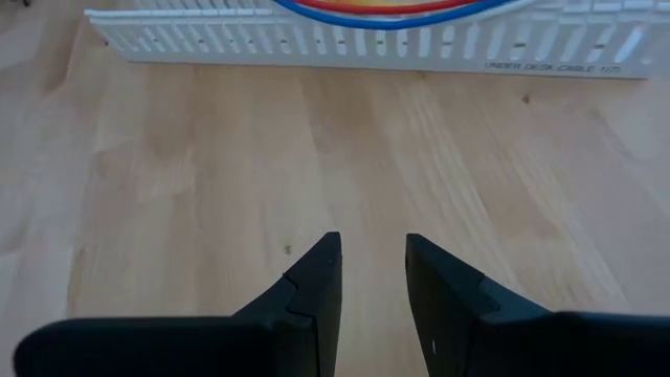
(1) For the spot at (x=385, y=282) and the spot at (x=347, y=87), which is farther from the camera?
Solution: spot at (x=347, y=87)
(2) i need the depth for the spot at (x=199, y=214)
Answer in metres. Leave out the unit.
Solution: 0.225
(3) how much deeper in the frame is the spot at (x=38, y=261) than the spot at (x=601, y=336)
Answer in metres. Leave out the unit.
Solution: 0.197
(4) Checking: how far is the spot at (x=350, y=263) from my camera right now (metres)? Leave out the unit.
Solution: 0.193
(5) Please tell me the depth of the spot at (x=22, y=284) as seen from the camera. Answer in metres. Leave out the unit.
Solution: 0.226
